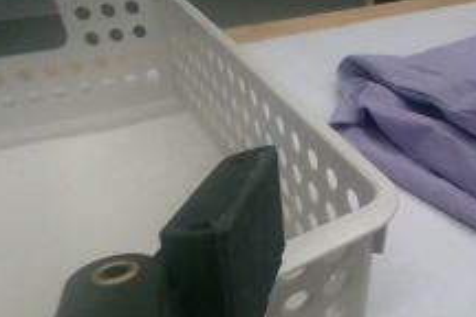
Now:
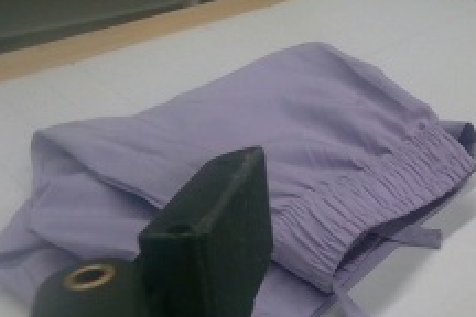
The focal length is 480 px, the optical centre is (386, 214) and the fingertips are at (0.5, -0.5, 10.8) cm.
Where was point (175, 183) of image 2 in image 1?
[454, 92]
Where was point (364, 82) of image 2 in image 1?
out of view
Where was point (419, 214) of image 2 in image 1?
out of view
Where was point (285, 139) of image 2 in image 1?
out of view
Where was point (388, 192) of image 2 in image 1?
out of view
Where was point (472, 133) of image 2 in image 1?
out of view
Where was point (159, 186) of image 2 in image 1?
[442, 93]
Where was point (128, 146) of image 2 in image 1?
[415, 68]
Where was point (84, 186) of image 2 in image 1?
[383, 90]
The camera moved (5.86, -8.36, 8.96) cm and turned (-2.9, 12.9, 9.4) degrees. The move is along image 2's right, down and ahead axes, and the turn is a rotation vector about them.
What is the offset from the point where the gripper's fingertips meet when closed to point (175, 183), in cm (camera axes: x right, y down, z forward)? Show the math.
Match in image 1: (454, 92)
Lens distortion: small
With the camera's turn undone = (454, 92) rotated by (2.9, -12.9, -9.4) degrees = (323, 65)
Parallax in x = 323 - 175 = 148 px
Pixels from centre = 323 - 386 = -63 px
Depth = (focal length × move right - pixels from centre × move ahead) / parallax = (480 × 5.86 - (-63) × 8.96) / 148 = (2812.8 - (-564.48)) / 148 = 3377.28 / 148 = 22.8 cm
Right of the camera = (x - centre x) × depth / focal length = (175 - 386) × 22.8 / 480 = -10.0 cm
Down from the camera = (y - centre y) × depth / focal length = (183 - 214) × 22.8 / 480 = -1.5 cm
From the fingertips = (right, down, depth) - fingertips = (-10.0, -1.5, 22.8) - (0.5, -0.5, 10.8) = (-10.5, -1.0, 12.0) cm
If I closed now, would that point be between the fingertips? no
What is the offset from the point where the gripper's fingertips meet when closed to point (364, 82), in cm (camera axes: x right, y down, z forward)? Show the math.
Match in image 1: out of view, so can't triangulate
Depth ≈ 31.2 cm
Right of the camera = (x - centre x) × depth / focal length = (364 - 386) × 31.2 / 480 = -1.4 cm
Down from the camera = (y - centre y) × depth / focal length = (82 - 214) × 31.2 / 480 = -8.6 cm
From the fingertips = (right, down, depth) - fingertips = (-1.4, -8.6, 31.2) - (0.5, -0.5, 10.8) = (-1.9, -8.1, 20.4) cm
If I closed now, would that point be between the fingertips? no
